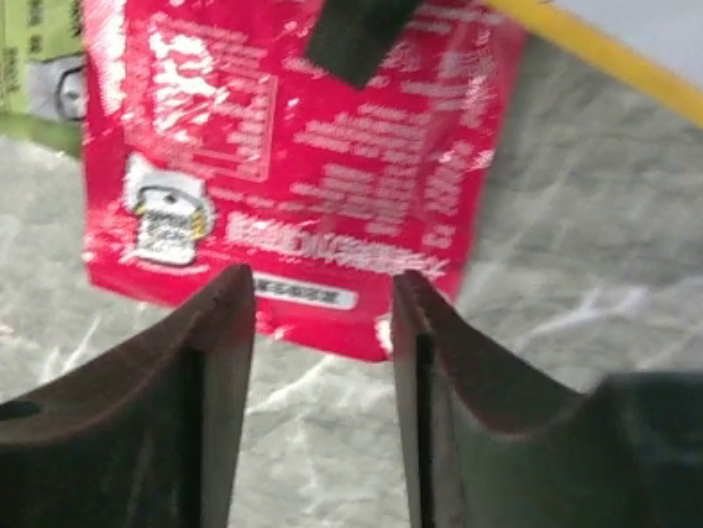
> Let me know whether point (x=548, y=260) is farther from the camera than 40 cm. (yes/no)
no
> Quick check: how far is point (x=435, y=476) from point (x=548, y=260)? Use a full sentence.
Point (x=435, y=476) and point (x=548, y=260) sit about 7.7 cm from each other.
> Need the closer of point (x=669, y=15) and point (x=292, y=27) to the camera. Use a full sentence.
In the comparison between point (x=669, y=15) and point (x=292, y=27), the closer to the camera is point (x=669, y=15).
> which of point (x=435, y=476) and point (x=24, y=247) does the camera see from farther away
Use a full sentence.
Of point (x=435, y=476) and point (x=24, y=247), the more remote from the camera is point (x=24, y=247).
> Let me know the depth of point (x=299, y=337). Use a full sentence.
Seen from the camera, point (x=299, y=337) lies at a depth of 17.9 cm.
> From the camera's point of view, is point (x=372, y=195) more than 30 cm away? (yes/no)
no
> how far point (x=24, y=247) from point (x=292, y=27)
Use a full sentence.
Measured point to point, point (x=24, y=247) and point (x=292, y=27) are 10.8 cm apart.
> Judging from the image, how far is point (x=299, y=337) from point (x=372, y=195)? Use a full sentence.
Measured in 3D, the distance from point (x=299, y=337) to point (x=372, y=195) is 4.8 cm.
